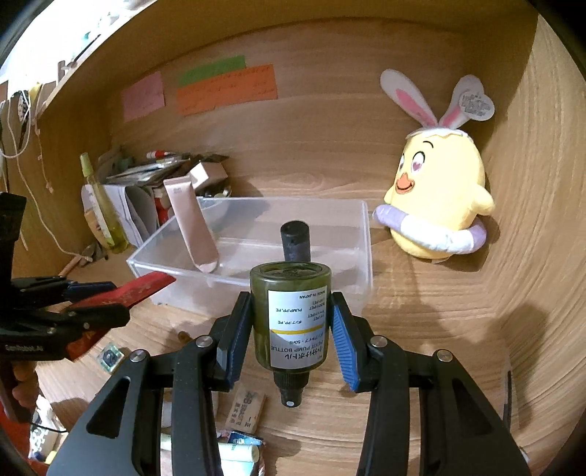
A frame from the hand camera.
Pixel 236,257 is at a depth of 13 inches.
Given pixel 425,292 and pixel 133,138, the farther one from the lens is pixel 133,138.
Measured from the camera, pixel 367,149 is 13 inches away.
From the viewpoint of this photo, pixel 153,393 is 2 inches away.
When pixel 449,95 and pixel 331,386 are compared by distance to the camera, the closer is pixel 331,386.
